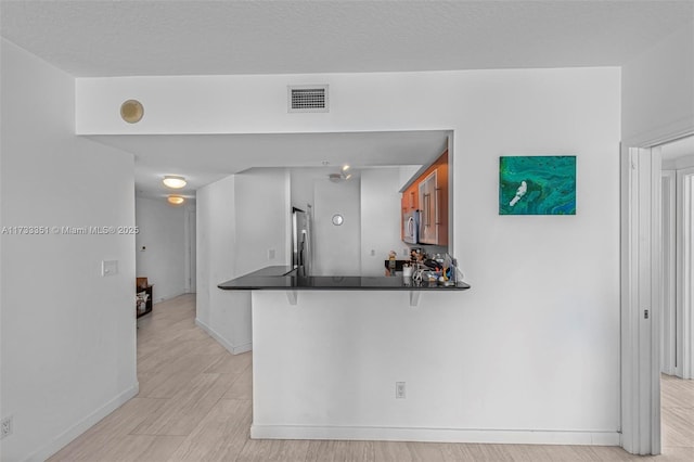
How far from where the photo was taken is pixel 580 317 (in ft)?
8.06

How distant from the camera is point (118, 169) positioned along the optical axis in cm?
305

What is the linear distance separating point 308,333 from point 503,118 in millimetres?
2033

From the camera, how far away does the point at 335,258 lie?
686 centimetres

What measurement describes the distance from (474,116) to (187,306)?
21.4ft

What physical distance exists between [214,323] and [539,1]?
16.2 feet

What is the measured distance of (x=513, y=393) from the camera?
8.15 feet

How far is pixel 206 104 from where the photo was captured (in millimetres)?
2521

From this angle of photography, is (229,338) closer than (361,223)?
Yes

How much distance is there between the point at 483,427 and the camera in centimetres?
250

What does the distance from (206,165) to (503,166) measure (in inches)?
111

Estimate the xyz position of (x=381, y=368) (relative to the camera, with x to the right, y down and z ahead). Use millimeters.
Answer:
(244, 979, 2568)

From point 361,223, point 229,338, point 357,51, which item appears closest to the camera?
point 357,51

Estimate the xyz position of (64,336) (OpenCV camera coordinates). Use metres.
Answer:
(-1.95, 0.73, 2.48)

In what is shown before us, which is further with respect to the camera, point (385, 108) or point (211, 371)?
point (211, 371)

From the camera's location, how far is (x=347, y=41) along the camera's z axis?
2061mm

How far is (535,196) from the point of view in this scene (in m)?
2.44

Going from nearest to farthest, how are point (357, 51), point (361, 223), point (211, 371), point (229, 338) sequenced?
point (357, 51) < point (211, 371) < point (229, 338) < point (361, 223)

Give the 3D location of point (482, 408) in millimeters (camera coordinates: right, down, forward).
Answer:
(938, 1232, 2502)

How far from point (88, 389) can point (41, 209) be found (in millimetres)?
1380

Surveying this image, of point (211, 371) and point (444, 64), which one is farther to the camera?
point (211, 371)

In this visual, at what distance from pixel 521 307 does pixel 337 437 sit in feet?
5.18

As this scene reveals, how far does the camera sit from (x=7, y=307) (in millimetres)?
2080
